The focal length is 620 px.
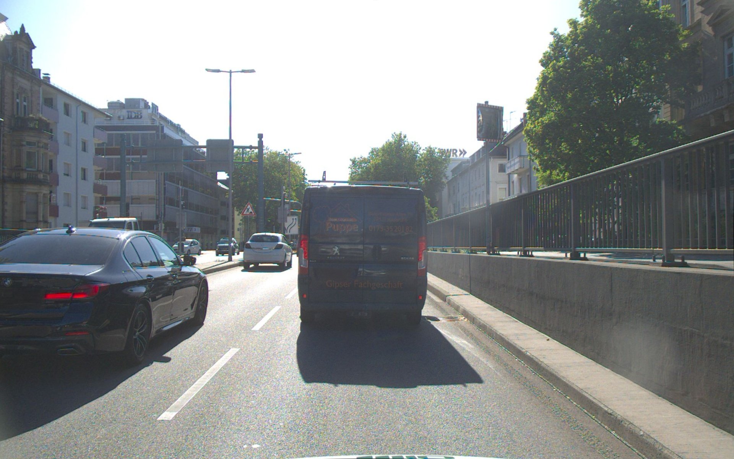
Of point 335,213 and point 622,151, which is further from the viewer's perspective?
point 622,151

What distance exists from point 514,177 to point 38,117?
4574 cm

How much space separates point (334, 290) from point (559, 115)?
2253 cm

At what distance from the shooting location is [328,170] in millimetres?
9679

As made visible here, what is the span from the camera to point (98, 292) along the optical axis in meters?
5.90

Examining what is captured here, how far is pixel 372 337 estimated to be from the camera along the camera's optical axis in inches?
350

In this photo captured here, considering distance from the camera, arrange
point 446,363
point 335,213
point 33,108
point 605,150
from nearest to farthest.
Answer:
point 446,363 → point 335,213 → point 605,150 → point 33,108

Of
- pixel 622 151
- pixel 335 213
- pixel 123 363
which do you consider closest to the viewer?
pixel 123 363

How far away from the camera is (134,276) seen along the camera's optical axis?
6.94 metres

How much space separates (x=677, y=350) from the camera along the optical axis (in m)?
5.01

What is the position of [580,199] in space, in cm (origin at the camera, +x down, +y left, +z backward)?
(-32, -270, -803)

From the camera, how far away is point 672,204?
18.7 ft

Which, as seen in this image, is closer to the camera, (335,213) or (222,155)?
(335,213)

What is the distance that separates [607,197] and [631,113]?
2083 centimetres

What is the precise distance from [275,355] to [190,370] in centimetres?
113

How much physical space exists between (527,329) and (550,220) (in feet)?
5.32

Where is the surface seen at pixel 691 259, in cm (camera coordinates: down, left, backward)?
(29, -287, -556)

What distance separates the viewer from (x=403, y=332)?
9.38 meters

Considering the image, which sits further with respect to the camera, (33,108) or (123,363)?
(33,108)

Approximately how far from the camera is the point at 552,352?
23.3 feet

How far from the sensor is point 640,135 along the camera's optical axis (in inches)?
1028

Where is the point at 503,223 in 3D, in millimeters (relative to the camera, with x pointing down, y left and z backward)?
(-33, -2571, -12178)

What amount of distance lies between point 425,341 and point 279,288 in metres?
8.23
